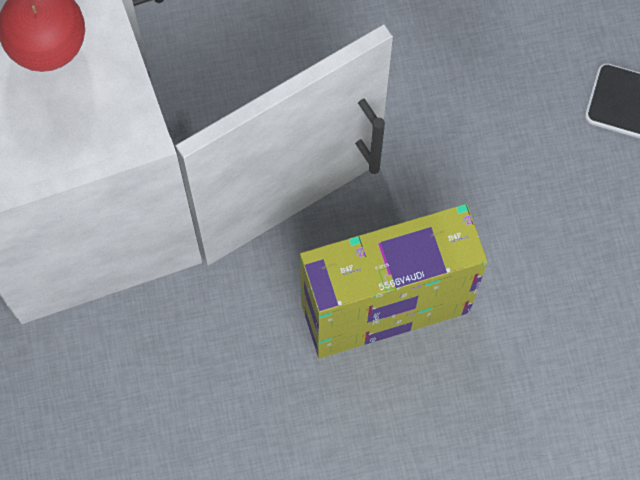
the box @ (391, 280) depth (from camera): 1.6m
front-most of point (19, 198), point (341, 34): point (19, 198)
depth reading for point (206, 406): 1.7m
